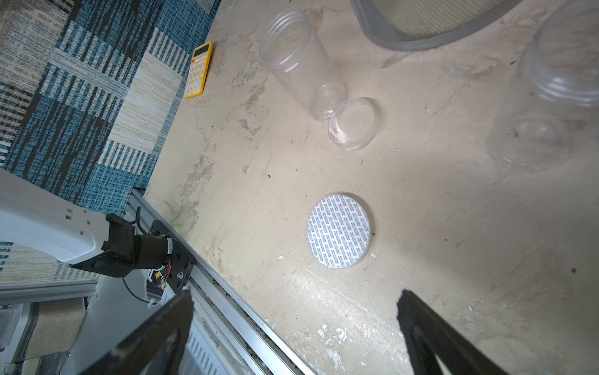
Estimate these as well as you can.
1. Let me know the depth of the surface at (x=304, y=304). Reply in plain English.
The surface at (x=304, y=304) appears at a camera distance of 26.9 centimetres.
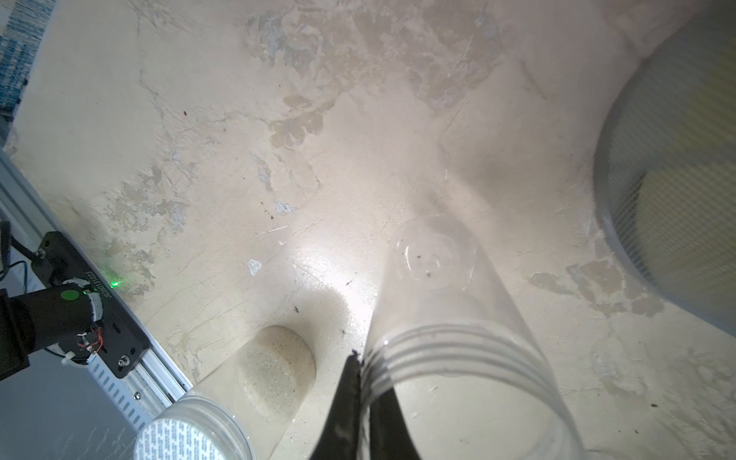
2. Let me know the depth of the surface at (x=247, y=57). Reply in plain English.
The surface at (x=247, y=57) appears at a camera distance of 25.6 centimetres.
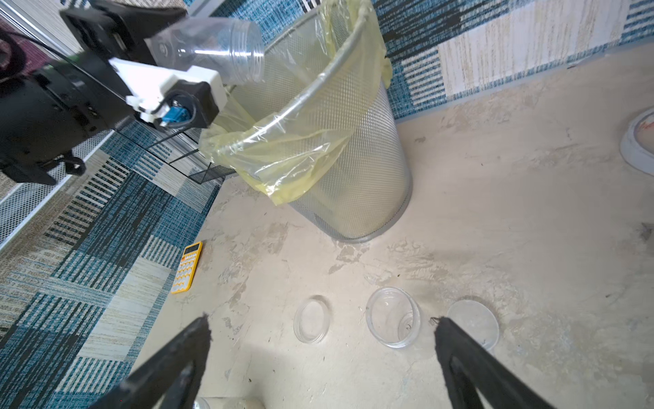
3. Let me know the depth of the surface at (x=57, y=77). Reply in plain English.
The surface at (x=57, y=77) appears at a camera distance of 19.1 centimetres.
